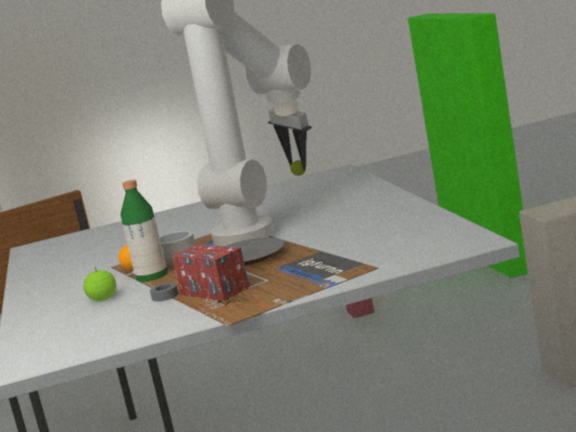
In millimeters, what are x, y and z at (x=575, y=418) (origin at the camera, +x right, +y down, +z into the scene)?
(847, 598, 2888)

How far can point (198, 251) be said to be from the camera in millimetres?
1917

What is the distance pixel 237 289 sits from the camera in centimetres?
188.2

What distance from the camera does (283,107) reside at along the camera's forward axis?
7.765ft

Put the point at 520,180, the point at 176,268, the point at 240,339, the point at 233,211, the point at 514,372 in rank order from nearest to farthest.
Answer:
the point at 176,268 < the point at 233,211 < the point at 514,372 < the point at 240,339 < the point at 520,180

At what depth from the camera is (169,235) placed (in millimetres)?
2250

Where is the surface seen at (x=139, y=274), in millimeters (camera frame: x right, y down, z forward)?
(-315, 123, 2085)

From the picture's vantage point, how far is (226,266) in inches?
73.20

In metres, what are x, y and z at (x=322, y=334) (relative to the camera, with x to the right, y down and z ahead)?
(0.139, 0.475, 3.935)

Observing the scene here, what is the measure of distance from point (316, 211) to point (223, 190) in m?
0.30

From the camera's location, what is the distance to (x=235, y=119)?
7.156ft

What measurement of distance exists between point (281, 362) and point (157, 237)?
68.91 inches

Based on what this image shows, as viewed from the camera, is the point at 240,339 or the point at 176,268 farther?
the point at 240,339

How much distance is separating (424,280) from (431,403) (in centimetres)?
144.6

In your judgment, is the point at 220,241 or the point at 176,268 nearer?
the point at 176,268

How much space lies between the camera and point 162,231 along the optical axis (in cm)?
249.9

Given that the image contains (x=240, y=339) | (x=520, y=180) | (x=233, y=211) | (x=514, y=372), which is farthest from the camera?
(x=520, y=180)

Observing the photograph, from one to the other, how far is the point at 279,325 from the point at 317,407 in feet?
2.81

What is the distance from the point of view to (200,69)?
2142mm

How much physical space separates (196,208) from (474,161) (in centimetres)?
183.9

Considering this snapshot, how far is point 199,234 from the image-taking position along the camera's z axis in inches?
94.36

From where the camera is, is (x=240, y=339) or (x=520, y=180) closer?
(x=240, y=339)

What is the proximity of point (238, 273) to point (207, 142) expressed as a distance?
0.42 metres
